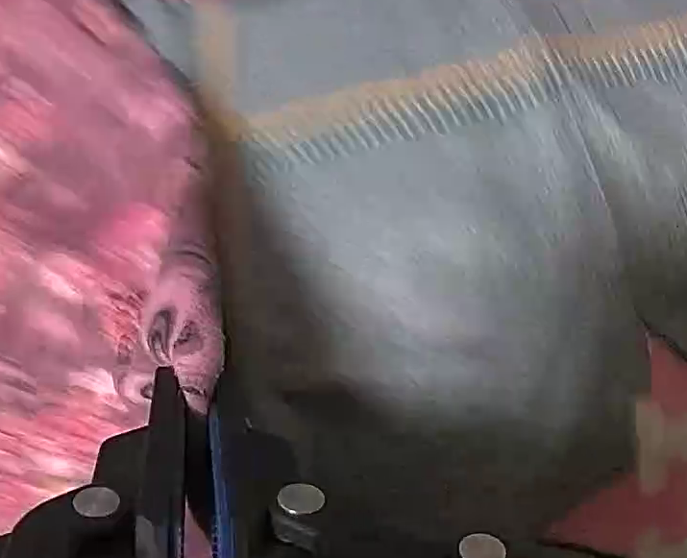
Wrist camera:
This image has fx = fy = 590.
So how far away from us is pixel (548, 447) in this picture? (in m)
0.135 m

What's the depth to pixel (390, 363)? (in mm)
153 mm

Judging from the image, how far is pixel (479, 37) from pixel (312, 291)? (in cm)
10.3 cm

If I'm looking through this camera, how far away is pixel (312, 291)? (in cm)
16.5 cm

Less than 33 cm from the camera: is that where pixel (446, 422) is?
Yes

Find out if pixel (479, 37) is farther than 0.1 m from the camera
Yes

